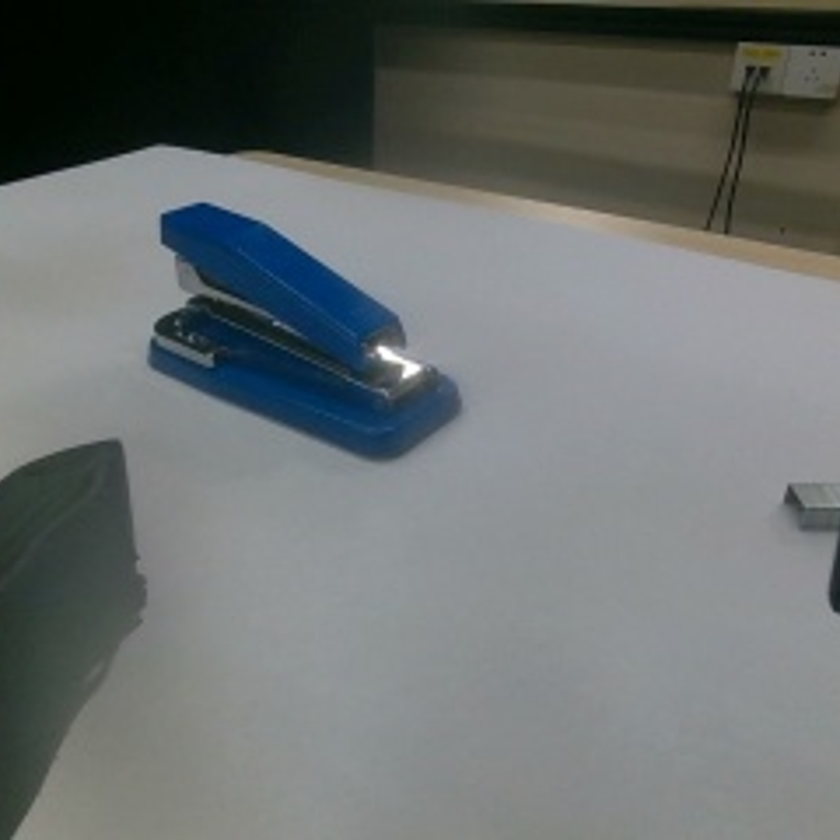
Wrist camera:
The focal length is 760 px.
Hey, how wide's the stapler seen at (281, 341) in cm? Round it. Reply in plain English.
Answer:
I'd say 6cm.
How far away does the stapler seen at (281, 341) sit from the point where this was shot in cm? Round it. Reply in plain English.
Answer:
I'd estimate 28cm.
